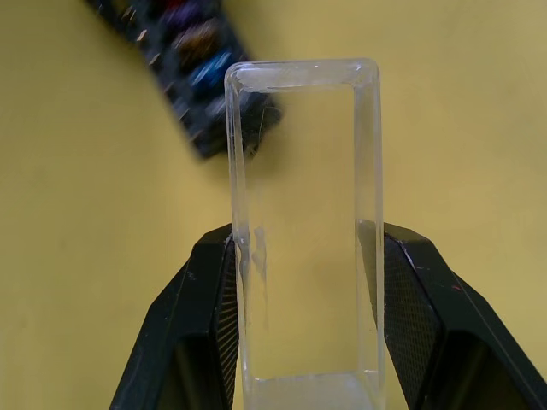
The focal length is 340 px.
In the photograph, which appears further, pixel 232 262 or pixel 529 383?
pixel 232 262

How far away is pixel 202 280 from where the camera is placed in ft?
0.222

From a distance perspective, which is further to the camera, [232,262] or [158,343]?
[232,262]

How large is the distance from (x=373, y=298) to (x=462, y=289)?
2.5 centimetres

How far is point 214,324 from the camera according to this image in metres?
0.061

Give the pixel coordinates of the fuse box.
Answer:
(192,69)

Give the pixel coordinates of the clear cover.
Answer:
(303, 231)

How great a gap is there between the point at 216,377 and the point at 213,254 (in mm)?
24

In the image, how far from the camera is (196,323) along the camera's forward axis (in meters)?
0.060

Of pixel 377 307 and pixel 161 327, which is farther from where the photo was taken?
pixel 377 307

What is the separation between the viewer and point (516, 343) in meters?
0.059

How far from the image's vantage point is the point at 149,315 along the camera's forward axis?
6.4 cm

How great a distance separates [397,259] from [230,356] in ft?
0.137

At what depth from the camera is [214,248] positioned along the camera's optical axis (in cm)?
7.6

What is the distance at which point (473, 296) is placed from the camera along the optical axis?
0.063 meters

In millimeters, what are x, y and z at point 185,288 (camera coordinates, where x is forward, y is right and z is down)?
(67, -17, 17)

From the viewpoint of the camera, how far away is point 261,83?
9.8cm

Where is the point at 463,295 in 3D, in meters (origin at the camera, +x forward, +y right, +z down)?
(0.063, 0.036, 0.018)
